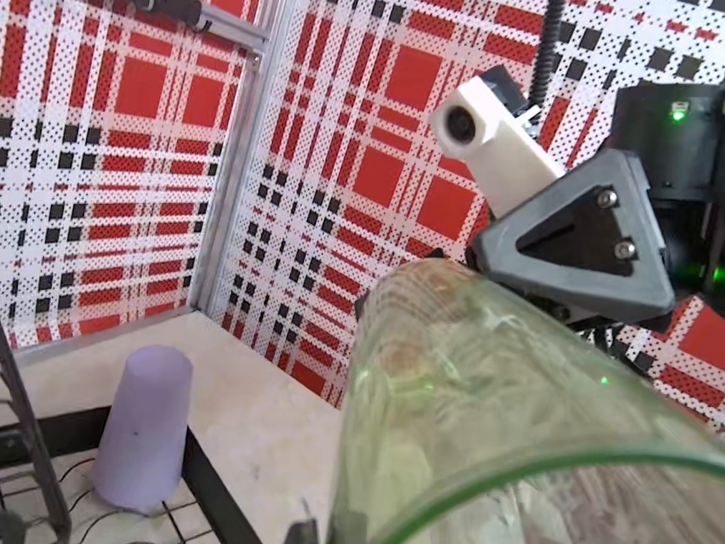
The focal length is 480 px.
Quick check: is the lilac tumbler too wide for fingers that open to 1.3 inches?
Yes.
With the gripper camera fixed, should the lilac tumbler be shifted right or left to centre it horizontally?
Right.
